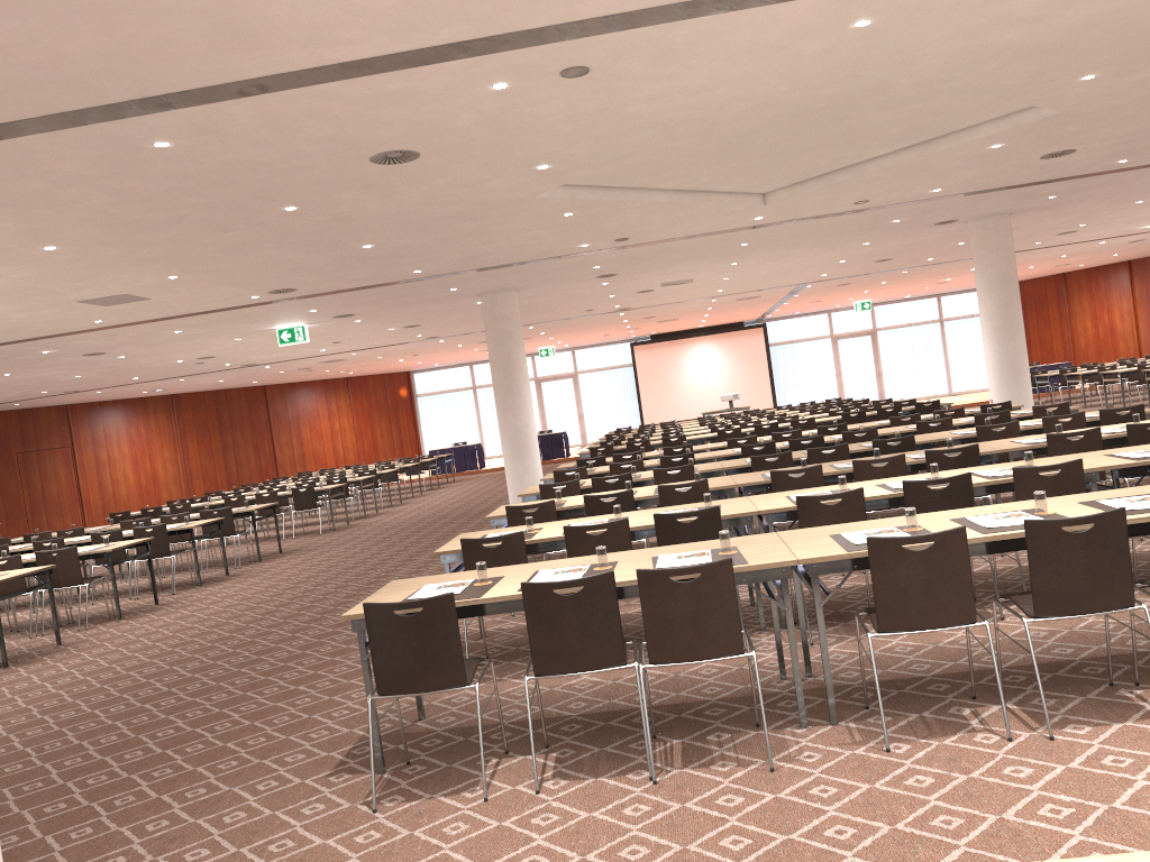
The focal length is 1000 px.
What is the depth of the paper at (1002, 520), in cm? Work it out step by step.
Edges: (973, 523), (1037, 516)
True span ≈ 32.4 cm
Span in the image = sqrt((1037 - 973)^2 + (523 - 516)^2) = 64 px
Distance = focal length * true span / span in the image = 1000 * 32.4 / 64 = 506.2 cm
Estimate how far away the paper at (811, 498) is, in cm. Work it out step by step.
Edges: (790, 499), (837, 497)
True span ≈ 33.4 cm
Span in the image = sqrt((837 - 790)^2 + (499 - 497)^2) = 47 px
Distance = focal length * true span / span in the image = 1000 * 33.4 / 47 = 710.6 cm
